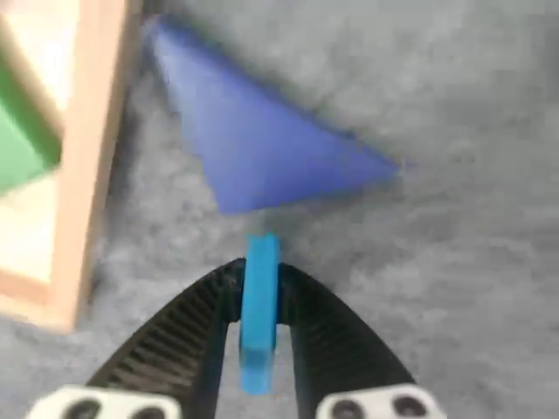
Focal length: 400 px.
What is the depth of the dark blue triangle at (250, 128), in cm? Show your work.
True size ~ 3.2 cm
Opposite edges: (211, 188), (275, 91)
Apparent size = sqrt((275 - 211)**2 + (188 - 91)**2) = 116 px
Distance from the camera = focal length * true size / apparent size = 400 * 3.2 / 116 = 11.0 cm
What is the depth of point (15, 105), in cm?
10.4
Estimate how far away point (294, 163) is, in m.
0.11
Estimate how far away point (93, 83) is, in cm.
9.4
